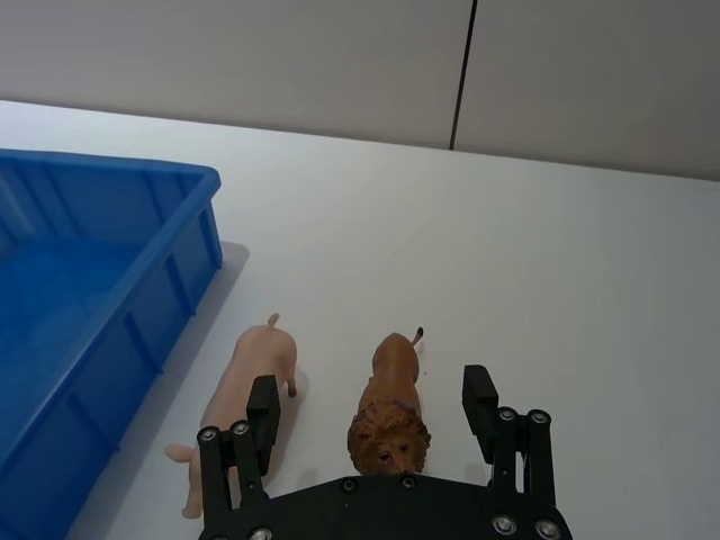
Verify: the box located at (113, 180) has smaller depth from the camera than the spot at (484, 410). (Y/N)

N

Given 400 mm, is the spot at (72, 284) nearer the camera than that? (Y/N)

Y

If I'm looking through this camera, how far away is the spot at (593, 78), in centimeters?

Maybe 39.6 cm.

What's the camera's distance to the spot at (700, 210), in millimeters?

It's about 380 mm away.

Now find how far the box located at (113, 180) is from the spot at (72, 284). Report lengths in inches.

Approximately 3.0 in.

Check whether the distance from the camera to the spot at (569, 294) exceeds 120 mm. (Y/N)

Y

